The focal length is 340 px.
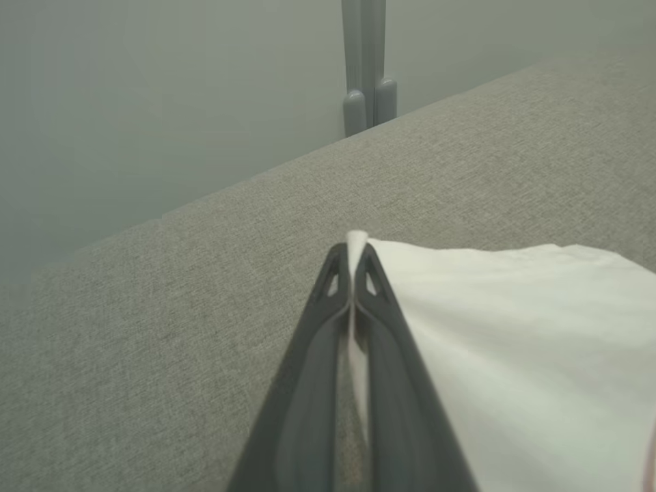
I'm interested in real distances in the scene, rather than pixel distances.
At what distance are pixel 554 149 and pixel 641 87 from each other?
14.2 centimetres

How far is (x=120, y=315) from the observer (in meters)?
0.182

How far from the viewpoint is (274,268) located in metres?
0.188

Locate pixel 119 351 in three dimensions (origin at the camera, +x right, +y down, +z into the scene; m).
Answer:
(-0.104, 0.053, 0.167)

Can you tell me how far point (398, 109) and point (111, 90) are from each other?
0.444 meters

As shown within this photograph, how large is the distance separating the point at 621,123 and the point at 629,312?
0.571 ft

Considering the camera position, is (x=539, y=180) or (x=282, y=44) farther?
(x=282, y=44)

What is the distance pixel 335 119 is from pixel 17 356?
1.629 feet

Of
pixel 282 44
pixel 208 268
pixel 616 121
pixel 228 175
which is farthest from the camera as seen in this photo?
pixel 228 175

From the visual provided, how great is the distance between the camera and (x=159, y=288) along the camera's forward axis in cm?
19.1

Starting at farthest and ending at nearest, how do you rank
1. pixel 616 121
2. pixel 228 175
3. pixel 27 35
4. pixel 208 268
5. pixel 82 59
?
pixel 228 175
pixel 82 59
pixel 27 35
pixel 616 121
pixel 208 268

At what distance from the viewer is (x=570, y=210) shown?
18.8 centimetres

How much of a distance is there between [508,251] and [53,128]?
1.593 feet

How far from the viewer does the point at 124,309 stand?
0.603ft

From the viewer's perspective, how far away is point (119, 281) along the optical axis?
19.9cm

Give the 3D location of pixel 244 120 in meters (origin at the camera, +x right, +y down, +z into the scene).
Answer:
(-0.122, -0.183, 0.481)

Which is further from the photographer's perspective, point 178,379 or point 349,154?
point 349,154

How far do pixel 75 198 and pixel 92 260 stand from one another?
30.4 centimetres

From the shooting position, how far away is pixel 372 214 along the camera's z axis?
0.206 m

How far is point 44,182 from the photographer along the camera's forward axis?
1.358 ft

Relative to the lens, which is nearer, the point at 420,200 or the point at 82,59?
the point at 420,200

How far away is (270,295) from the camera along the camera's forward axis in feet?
0.579

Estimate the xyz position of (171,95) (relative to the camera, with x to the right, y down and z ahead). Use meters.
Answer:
(-0.198, -0.191, 0.416)
